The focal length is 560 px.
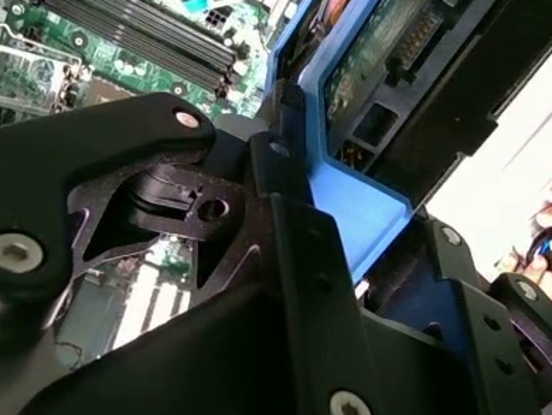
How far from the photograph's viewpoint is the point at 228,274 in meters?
0.10

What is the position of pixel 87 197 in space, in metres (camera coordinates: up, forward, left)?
(0.002, 0.089, 0.030)

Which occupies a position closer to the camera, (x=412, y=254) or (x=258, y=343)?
(x=258, y=343)

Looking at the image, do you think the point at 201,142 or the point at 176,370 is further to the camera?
the point at 201,142

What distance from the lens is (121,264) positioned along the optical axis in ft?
1.54

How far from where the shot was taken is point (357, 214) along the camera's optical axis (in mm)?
130

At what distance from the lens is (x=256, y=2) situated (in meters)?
0.36

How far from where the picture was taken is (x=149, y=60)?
383mm

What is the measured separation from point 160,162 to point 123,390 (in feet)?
0.17

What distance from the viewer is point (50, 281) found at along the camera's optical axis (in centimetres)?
6.8

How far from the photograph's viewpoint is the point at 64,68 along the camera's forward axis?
391mm

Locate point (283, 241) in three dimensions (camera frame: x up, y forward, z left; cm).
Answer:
(-0.5, 8.7, -0.1)

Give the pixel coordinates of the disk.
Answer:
(453, 13)

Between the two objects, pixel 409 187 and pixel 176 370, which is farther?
pixel 409 187

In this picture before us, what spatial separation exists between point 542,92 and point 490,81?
0.34m

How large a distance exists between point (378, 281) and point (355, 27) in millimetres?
67

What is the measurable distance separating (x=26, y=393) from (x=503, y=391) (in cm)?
6.4

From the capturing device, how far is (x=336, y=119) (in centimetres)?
14.4
